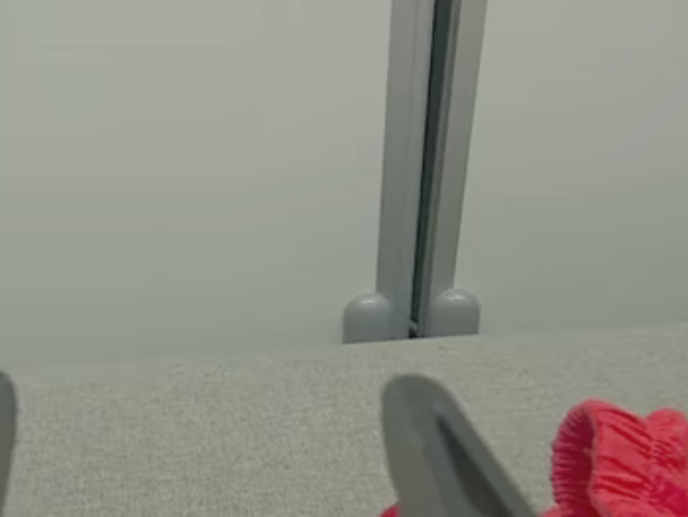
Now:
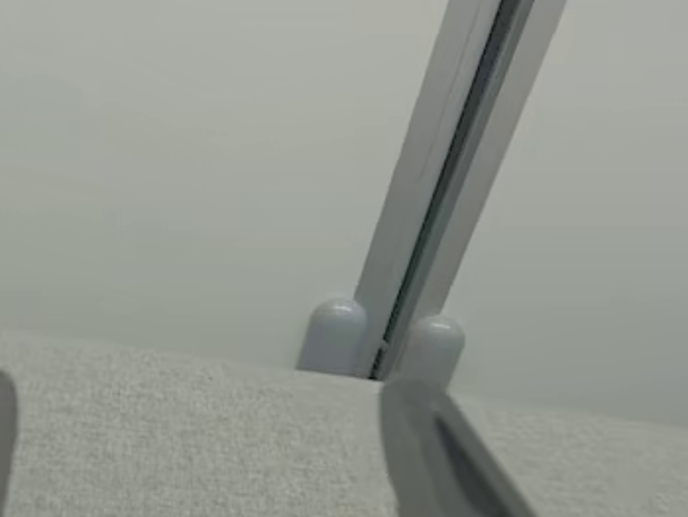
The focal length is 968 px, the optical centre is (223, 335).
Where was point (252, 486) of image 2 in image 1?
[295, 420]
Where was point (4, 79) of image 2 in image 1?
[49, 177]
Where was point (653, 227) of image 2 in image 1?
[614, 171]
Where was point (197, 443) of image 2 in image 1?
[251, 401]
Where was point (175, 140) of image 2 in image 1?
[196, 193]
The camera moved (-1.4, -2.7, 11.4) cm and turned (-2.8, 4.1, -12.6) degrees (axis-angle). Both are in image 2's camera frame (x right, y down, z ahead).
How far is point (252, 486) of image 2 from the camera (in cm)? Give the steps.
Match in image 1: (295, 420)
Lens distortion: small
Without the rotation = (295, 420) rotated by (2.8, -4.1, 12.6) degrees = (211, 379)
Disparity in y = 379 - 486 = -107 px
Pixels from centre = 379 - 335 = 44 px
Depth = (focal length × move down - pixels from centre × move ahead) / disparity = (968 × (-2.7) - 44 × 11.4) / (-107) = (-2613.6 - 501.6) / (-107) = -3115.2 / (-107) = 29.1 cm
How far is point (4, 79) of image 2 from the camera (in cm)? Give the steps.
Match in image 1: (49, 177)
Lens distortion: small
Without the rotation = (49, 177) rotated by (2.8, -4.1, 12.6) degrees = (20, 83)
Disparity in x = 20 - 4 = 16 px
Pixels from centre = 20 - 223 = -203 px
Depth = (focal length × move right - pixels from centre × move ahead) / disparity = (968 × (-1.4) - (-203) × 11.4) / 16 = (-1355.2 - (-2314.2)) / 16 = 959 / 16 = 59.9 cm
